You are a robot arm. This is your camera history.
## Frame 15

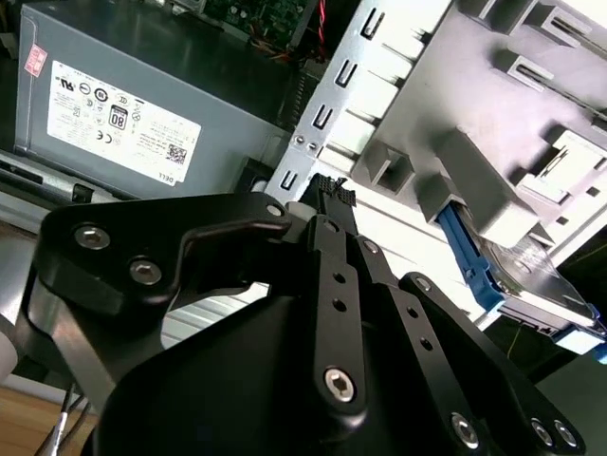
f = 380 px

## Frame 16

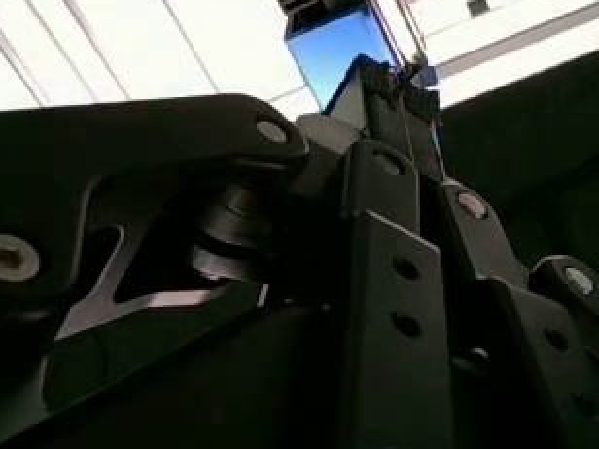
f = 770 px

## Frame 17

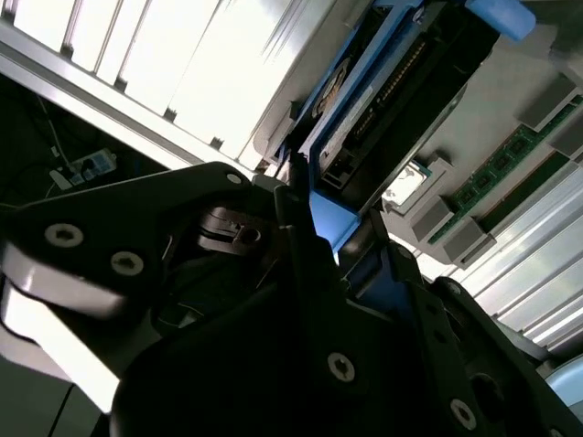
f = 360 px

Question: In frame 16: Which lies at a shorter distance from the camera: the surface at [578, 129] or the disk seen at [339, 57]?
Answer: the disk seen at [339, 57]

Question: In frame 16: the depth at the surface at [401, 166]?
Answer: 124 mm

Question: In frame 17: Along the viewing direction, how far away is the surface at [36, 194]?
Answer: 1247 mm

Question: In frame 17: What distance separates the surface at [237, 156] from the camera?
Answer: 284 mm

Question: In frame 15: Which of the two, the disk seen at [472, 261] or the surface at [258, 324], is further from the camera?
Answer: the disk seen at [472, 261]

